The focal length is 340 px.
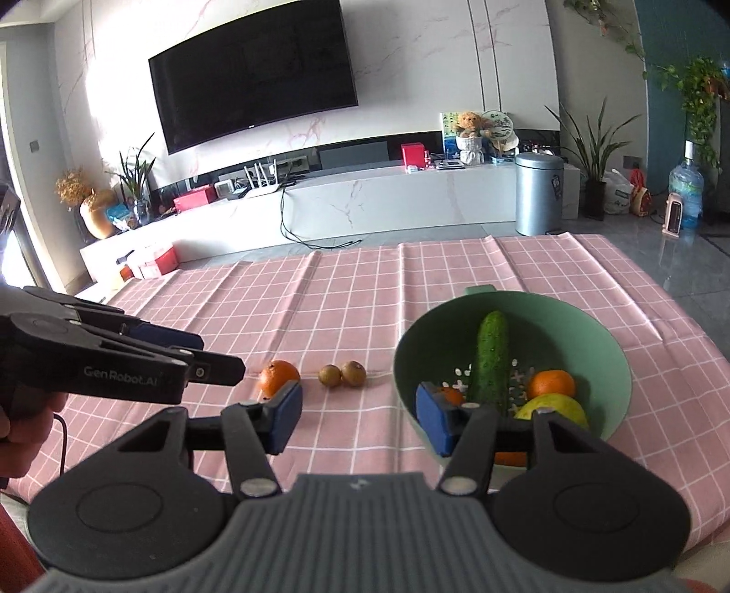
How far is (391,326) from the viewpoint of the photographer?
43.7 cm

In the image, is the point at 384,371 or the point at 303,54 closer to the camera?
the point at 384,371

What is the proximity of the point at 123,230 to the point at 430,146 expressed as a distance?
6.870ft

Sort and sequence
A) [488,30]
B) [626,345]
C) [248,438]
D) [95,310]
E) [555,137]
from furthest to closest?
[555,137], [488,30], [626,345], [95,310], [248,438]

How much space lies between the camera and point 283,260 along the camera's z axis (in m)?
0.675

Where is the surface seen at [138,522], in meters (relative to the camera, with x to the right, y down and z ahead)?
(-0.037, 0.036, 0.040)

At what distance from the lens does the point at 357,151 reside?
1857mm

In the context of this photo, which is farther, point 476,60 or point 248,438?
point 476,60

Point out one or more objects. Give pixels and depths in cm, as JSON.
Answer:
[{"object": "green bowl", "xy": [612, 365], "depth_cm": 22.9}, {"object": "cucumber", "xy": [492, 360], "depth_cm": 27.9}]

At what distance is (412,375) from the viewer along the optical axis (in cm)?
28.5

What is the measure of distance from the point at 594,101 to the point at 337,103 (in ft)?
5.179

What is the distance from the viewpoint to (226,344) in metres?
0.459

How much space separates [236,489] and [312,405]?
0.975 ft

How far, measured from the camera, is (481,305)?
1.058ft

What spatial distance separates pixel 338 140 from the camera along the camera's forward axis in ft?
5.886

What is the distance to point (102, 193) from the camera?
1.847 m

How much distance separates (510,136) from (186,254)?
2.065 metres

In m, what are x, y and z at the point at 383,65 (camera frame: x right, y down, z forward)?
(0.128, -1.310, 1.516)
